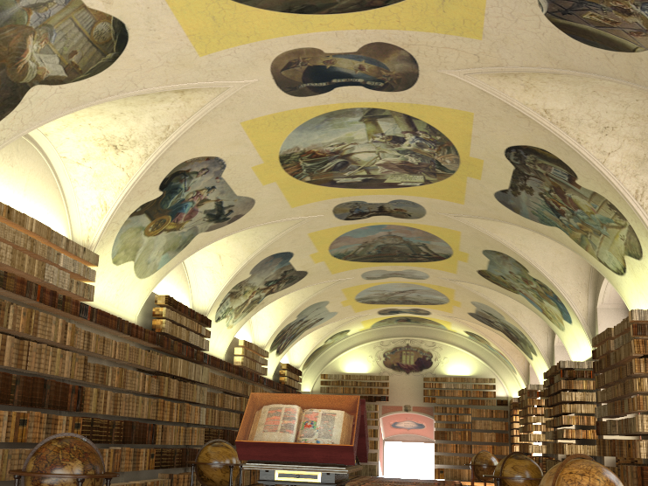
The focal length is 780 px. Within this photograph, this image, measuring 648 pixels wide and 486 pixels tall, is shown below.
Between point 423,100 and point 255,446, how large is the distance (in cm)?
782

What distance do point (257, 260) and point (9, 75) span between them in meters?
12.5

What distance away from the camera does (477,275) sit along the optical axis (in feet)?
83.7

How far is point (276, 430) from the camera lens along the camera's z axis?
817 cm

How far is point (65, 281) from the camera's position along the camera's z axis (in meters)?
13.4

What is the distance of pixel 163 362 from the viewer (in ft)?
60.0

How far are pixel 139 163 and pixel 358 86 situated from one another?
429cm

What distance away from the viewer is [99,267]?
615 inches

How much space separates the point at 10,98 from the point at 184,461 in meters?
11.8

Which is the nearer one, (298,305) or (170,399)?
(170,399)

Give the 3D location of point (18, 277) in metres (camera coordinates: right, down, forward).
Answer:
(-4.79, 0.54, 11.92)

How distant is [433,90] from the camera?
13.4m

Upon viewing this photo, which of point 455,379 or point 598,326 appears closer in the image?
point 598,326

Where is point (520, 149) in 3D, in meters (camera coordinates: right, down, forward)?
(3.61, -1.72, 14.53)

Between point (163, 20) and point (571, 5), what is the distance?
5402 millimetres

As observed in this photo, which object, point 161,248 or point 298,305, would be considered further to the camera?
point 298,305

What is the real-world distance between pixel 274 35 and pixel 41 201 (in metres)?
5.42

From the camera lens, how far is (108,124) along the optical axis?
13.6 metres

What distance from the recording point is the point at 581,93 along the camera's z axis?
12.4m

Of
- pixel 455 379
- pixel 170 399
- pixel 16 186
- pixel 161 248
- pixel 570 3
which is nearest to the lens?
pixel 570 3

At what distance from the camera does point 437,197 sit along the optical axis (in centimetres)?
1891

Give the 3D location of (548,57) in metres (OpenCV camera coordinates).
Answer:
(3.14, -2.60, 11.15)

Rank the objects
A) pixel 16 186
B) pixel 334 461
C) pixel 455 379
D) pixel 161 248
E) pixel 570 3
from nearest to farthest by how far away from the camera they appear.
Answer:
pixel 334 461 → pixel 570 3 → pixel 16 186 → pixel 161 248 → pixel 455 379
